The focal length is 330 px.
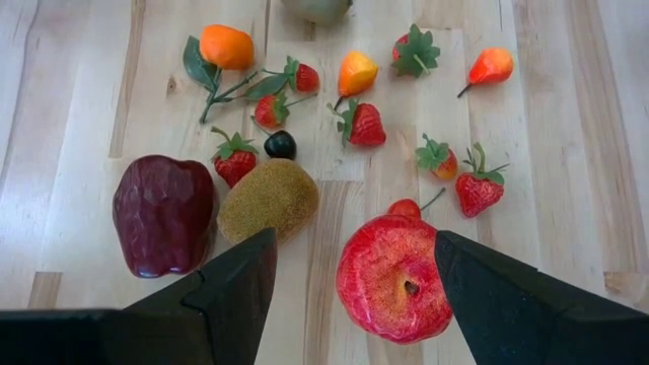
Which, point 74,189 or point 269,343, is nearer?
point 269,343

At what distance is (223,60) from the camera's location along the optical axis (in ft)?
0.850

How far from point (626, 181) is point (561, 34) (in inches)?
5.32

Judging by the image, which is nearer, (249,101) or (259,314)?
(259,314)

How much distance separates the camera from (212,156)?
274 millimetres

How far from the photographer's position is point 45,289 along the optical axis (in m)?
0.257

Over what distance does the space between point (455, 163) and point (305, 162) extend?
11.8cm

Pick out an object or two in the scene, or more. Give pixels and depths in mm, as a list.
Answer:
- brown kiwi (270, 198): 212 mm

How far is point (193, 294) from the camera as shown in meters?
0.064

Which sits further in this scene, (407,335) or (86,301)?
(86,301)

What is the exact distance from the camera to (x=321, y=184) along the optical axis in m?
0.265

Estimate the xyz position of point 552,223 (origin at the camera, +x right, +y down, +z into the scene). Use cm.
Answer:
(17.3, 2.9, 25.0)

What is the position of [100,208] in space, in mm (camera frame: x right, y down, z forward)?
(-188, 19, 269)

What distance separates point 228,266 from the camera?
77 millimetres

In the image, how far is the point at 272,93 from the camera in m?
0.277

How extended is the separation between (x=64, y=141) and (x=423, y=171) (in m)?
0.309

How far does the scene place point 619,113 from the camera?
0.266 meters

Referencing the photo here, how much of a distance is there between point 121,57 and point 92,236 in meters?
0.164
